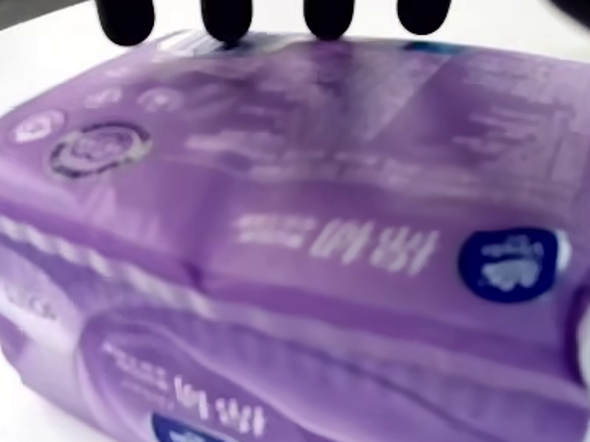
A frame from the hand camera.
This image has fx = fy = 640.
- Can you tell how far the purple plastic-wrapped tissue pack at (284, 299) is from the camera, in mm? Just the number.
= 86
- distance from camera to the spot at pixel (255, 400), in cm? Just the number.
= 10.2
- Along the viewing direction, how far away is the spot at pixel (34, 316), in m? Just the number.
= 0.132
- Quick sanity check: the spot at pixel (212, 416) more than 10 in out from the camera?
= no
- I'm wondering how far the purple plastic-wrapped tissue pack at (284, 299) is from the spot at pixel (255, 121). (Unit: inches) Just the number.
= 1.9
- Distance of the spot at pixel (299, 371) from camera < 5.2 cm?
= no
